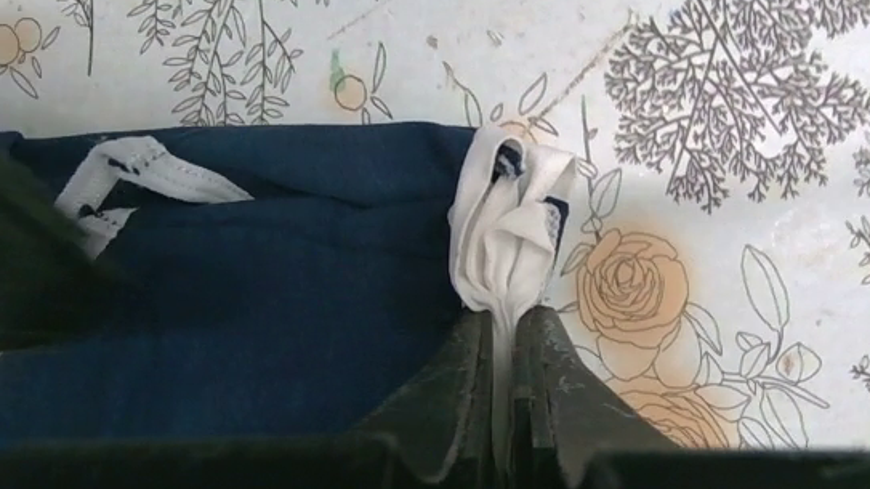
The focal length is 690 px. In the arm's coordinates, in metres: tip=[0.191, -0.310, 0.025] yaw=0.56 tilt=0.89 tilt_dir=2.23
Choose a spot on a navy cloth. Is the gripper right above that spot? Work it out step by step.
Navy cloth: at (289, 308)
Spot straight below the gripper: (524, 316)
Error right in the image ~ -0.054 m
Error up in the image ~ 0.002 m
Image right, in the arm's axes = (cos(yaw), sin(yaw)) = (cos(0.56), sin(0.56)) = (0.847, 0.531)
Image up, in the arm's axes = (-sin(yaw), cos(yaw)) = (-0.531, 0.847)
Move = error right * image right + error up * image up = -0.054 * (0.847, 0.531) + 0.002 * (-0.531, 0.847) = (-0.047, -0.027) m
Goal = tip + move = (0.191, -0.310) + (-0.047, -0.027) = (0.144, -0.337) m
Distance to move = sqrt((-0.047)**2 + (-0.027)**2) = 0.054 m
Lined up (within 0.02 m)? 0.054 >= 0.02, so no
